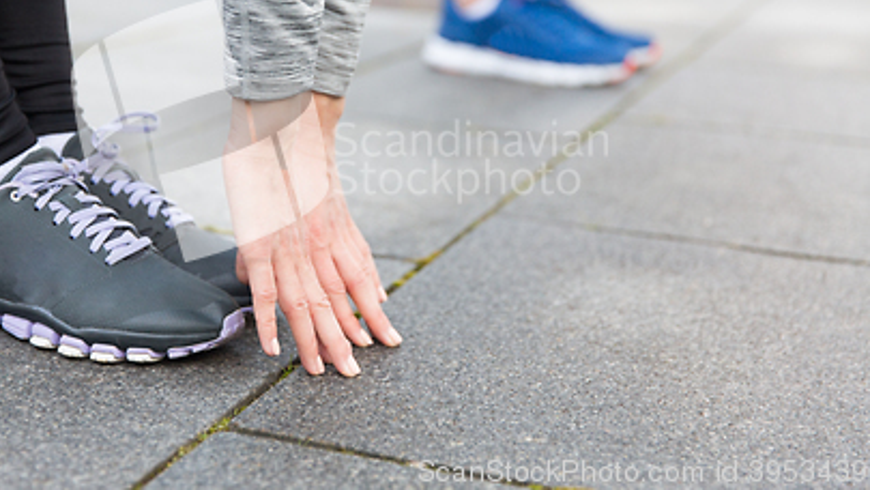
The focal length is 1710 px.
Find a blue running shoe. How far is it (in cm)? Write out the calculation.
Position in the image: (527, 46)
Opposite edges: (435, 35), (630, 61)
Span in the image = sqrt((630 - 435)^2 + (61 - 35)^2) = 197 px
True span: about 24.0 cm
Distance = focal length * true span / span in the image = 1710 * 24.0 / 197 = 208.3 cm
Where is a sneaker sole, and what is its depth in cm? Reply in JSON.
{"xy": [39, 329], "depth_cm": 119.8}
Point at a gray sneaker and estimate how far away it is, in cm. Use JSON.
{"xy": [54, 274], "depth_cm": 120.0}
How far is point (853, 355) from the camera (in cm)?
123.5
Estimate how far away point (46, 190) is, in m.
1.230
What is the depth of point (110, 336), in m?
1.171
